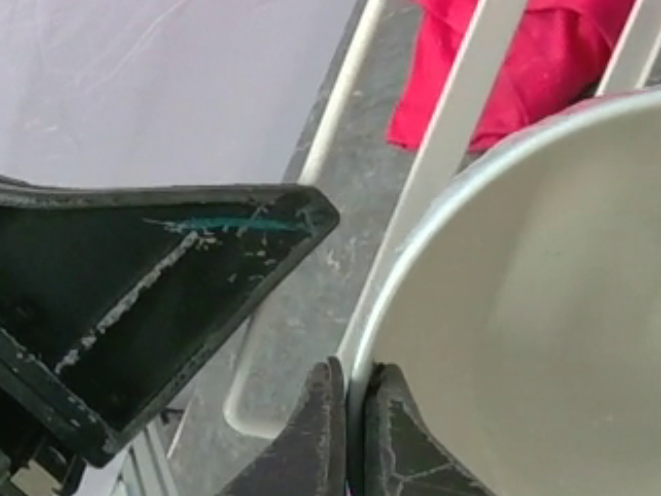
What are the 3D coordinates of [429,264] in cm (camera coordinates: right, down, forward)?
(1.7, 0.3, 14.0)

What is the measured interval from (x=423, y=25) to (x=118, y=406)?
320 millimetres

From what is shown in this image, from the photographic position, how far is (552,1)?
341 millimetres

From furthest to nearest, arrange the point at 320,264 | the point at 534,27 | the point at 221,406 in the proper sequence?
1. the point at 221,406
2. the point at 320,264
3. the point at 534,27

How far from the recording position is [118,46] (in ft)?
2.010

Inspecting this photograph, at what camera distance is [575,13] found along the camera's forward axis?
1.088ft

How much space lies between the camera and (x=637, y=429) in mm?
163

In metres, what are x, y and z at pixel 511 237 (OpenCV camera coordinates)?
(0.033, -0.002, 0.147)

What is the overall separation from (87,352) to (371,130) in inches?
13.26

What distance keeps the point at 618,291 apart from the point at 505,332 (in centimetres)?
2.4

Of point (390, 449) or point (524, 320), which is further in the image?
point (524, 320)

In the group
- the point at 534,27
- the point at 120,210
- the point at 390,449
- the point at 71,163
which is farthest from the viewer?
the point at 71,163

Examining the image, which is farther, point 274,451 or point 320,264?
point 320,264

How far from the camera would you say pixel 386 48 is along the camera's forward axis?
20.55 inches

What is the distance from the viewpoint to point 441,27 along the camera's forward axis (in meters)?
0.438

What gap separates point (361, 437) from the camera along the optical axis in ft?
0.368

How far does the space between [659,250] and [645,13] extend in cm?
13.1

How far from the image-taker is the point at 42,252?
0.628 ft

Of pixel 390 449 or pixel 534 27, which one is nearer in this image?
pixel 390 449

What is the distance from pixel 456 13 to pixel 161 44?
0.276 meters

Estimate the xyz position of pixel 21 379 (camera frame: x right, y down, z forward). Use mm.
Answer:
(-69, 30, 181)

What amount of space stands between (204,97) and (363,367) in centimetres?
54.1

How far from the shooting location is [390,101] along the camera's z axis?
0.494 meters
